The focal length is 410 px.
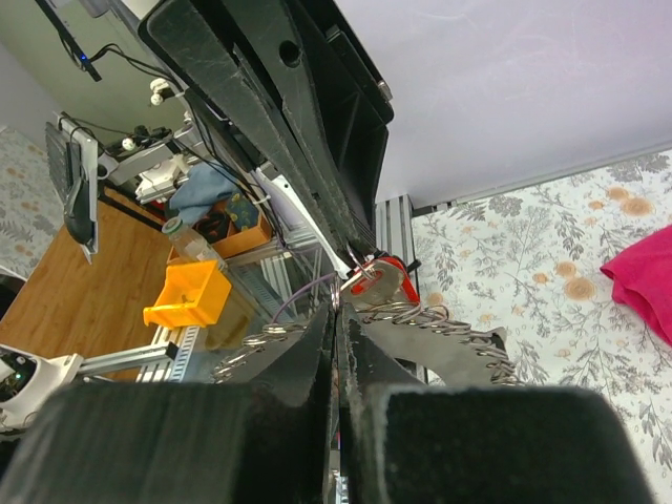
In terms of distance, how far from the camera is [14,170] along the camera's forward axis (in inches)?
78.35

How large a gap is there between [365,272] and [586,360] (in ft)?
1.618

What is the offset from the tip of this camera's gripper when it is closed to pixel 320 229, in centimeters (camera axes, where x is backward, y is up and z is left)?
(-1.2, 2.9, 0.7)

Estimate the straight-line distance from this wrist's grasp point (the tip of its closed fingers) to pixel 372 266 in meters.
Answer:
0.021

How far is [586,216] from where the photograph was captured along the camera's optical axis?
666 millimetres

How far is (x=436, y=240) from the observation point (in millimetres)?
762

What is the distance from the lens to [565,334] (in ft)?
1.822

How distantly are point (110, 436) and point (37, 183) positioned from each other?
2.581 meters

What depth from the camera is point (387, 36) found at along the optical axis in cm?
65.5

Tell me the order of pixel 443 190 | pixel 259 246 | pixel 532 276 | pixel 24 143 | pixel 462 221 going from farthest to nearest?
pixel 24 143, pixel 259 246, pixel 443 190, pixel 462 221, pixel 532 276

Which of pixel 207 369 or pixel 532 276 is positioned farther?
pixel 207 369

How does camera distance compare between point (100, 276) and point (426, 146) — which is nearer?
point (426, 146)

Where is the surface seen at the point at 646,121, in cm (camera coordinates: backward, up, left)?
(-72.7, 24.3, -54.9)

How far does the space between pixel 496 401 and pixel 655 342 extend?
61.2 cm

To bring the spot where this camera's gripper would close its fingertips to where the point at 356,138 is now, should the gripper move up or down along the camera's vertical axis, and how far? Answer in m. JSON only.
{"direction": "up", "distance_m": 0.074}

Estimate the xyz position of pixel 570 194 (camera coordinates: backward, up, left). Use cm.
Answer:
(-70.8, 10.8, -40.1)

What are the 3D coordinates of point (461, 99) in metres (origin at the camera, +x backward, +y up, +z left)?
(-0.721, 0.278, -0.215)

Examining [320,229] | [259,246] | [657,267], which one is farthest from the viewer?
[259,246]

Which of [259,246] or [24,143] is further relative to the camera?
[24,143]

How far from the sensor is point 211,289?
2.759 feet

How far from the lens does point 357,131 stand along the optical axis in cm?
19.1

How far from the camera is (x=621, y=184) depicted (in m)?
0.681

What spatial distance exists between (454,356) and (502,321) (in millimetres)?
485

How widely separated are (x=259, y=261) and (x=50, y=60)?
205.7 cm

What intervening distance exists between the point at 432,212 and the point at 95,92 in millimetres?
2236

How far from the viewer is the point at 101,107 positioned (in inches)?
90.23

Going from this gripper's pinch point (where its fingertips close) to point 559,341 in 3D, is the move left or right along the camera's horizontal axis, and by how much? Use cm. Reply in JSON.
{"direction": "right", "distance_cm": 29.8}
